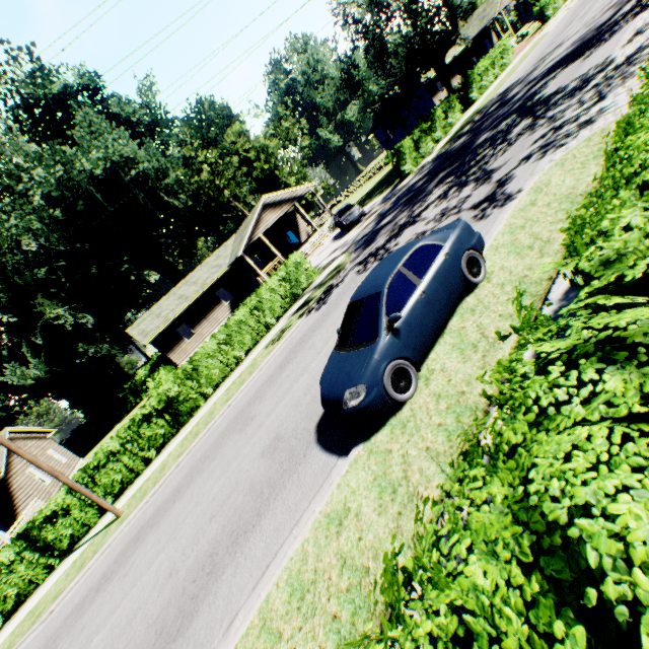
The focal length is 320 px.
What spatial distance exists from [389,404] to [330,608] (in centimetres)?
278

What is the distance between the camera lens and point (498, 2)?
39.2 meters

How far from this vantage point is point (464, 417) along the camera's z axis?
4.54 metres

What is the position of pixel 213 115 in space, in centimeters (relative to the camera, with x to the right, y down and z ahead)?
(-1708, -3221, 4991)

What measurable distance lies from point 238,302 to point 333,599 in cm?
3057

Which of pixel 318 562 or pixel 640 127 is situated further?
pixel 318 562

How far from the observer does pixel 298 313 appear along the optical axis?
16.2 m

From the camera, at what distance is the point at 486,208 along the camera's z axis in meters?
9.69

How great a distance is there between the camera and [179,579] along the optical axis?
664 cm

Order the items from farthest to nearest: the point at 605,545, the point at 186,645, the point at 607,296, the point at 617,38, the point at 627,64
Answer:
the point at 617,38
the point at 627,64
the point at 186,645
the point at 607,296
the point at 605,545

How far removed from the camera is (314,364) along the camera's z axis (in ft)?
33.1

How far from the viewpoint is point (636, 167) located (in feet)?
9.26

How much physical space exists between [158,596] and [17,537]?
10954 mm

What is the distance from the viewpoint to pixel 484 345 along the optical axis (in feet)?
17.5

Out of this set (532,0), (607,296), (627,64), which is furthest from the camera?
(532,0)

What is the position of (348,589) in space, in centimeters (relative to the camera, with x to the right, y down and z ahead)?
(28, 317, 388)

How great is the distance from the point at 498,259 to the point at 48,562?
19.6m

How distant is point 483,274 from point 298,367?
639 centimetres

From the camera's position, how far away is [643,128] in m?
3.27

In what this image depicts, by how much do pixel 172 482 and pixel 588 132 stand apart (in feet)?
53.7

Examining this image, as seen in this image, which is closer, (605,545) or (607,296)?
(605,545)

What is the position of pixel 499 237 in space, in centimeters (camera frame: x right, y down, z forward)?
(411, -204, 762)
